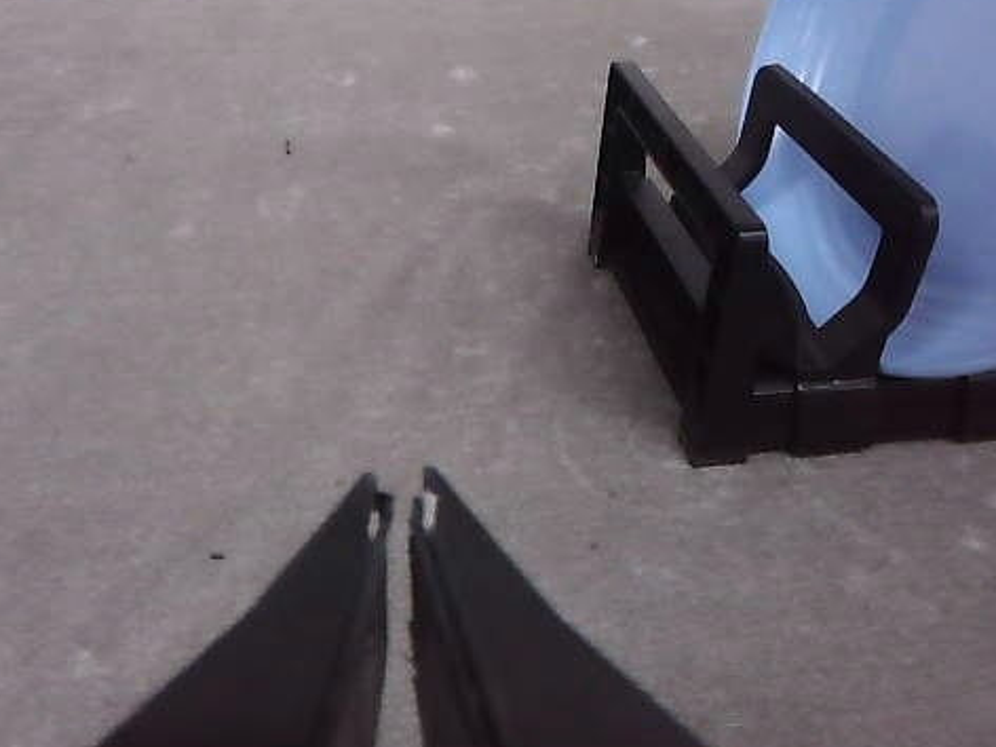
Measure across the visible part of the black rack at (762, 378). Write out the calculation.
Actual size ≈ 12.2 cm
Opposite edges: (795, 78), (831, 452)
Size in the image = √((831 - 795)² + (452 - 78)²) = 376 px
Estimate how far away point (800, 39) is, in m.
0.363
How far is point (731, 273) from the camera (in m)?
0.249
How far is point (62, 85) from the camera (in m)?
0.537
